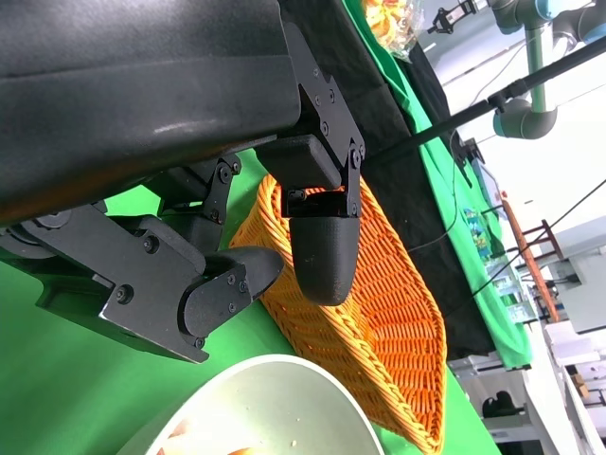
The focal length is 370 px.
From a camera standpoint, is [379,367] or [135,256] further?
[379,367]

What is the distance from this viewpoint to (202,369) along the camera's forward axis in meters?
0.269

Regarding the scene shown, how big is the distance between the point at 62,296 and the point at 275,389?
18.7cm

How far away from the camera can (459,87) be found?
1673 millimetres

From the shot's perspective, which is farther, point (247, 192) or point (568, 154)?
point (568, 154)

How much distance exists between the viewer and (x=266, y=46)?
0.079 meters

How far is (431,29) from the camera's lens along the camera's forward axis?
1207 millimetres

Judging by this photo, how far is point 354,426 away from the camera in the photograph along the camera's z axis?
0.248m

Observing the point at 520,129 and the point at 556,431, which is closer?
the point at 556,431

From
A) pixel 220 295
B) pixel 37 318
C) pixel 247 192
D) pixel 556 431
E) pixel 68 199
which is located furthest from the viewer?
pixel 556 431

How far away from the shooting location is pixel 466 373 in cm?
103.3

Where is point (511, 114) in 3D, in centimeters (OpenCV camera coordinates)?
(72.4, -40.8, 131.8)

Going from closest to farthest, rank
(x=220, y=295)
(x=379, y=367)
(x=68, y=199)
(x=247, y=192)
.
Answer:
(x=68, y=199), (x=220, y=295), (x=379, y=367), (x=247, y=192)

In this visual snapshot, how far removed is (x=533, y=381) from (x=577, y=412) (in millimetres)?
1613

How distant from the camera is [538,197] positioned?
182.6 centimetres

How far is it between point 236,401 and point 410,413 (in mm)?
156

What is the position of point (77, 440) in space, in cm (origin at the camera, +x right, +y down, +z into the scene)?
(-12.2, 11.1, 19.3)

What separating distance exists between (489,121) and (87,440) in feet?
6.228

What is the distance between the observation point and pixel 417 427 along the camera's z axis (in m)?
0.316

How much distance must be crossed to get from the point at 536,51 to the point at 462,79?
0.534m

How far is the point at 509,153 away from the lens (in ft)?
5.901

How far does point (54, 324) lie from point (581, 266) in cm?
155.7

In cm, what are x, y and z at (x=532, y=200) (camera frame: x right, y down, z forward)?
(110.5, -13.8, 182.5)
